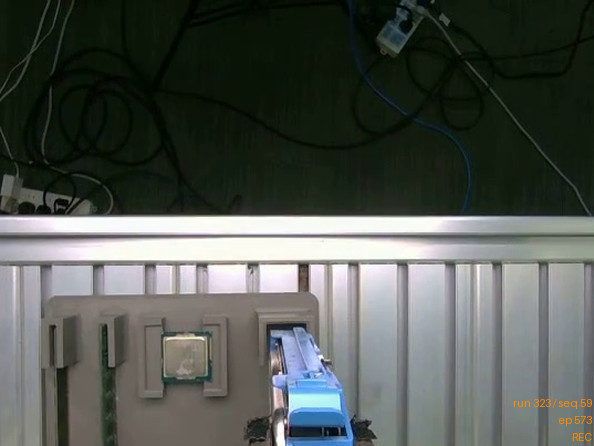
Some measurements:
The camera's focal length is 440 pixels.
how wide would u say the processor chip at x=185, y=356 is 35mm
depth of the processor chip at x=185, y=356 318mm
